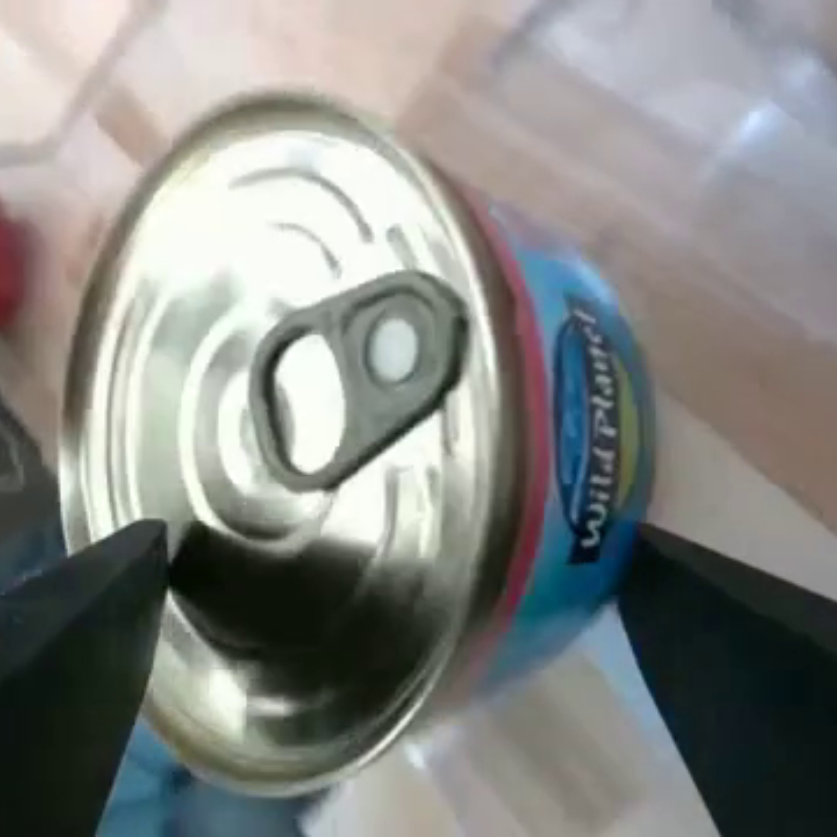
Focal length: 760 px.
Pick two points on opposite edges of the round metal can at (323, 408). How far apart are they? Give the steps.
Real size ≈ 8.6 cm
Opposite edges: (175, 146), (482, 688)
Size in pixels = √((482 − 175)² + (688 − 146)²) = 623 px
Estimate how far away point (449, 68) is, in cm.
16.9
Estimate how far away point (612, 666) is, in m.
0.15
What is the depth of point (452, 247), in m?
0.09
